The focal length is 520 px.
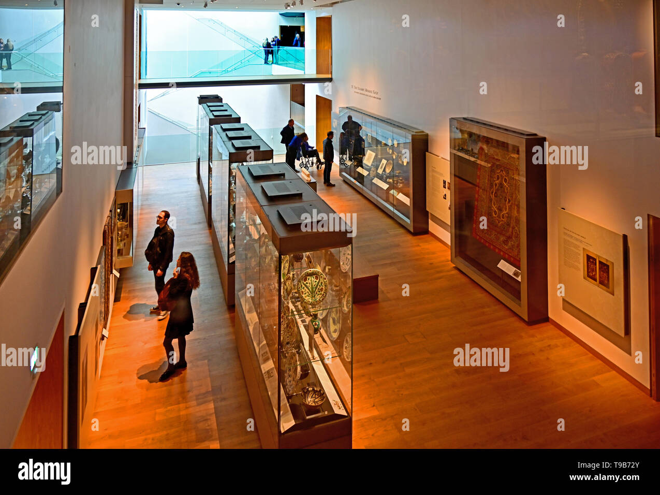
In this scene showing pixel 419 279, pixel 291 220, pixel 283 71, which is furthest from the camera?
pixel 283 71

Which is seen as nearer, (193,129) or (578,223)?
(578,223)

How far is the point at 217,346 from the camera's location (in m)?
7.00

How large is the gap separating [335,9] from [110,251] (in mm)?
12886

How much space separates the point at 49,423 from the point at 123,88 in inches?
309

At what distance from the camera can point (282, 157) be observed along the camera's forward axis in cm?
1993

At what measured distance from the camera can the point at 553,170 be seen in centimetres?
725

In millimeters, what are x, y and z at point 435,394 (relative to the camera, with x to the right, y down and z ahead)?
(1213, 1700, 5991)

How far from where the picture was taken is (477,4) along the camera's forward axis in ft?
28.6

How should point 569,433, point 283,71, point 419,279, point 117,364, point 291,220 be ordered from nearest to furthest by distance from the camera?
point 291,220 < point 569,433 < point 117,364 < point 419,279 < point 283,71

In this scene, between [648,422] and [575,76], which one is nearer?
[648,422]

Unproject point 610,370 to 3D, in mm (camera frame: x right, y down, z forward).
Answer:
(3492, 1537, 6466)

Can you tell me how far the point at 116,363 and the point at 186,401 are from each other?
4.31 feet

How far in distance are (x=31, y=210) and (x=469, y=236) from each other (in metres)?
7.57

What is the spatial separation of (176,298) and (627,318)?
534cm

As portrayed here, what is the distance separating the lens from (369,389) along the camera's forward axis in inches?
240

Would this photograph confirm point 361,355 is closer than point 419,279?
Yes

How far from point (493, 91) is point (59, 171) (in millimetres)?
6854

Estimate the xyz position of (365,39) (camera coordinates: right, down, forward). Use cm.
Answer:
(99, -576, 1439)

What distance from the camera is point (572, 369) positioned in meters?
6.47

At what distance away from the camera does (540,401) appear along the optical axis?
5.83 metres

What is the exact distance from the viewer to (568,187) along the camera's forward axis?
6993 mm

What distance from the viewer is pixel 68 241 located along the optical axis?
13.8 ft
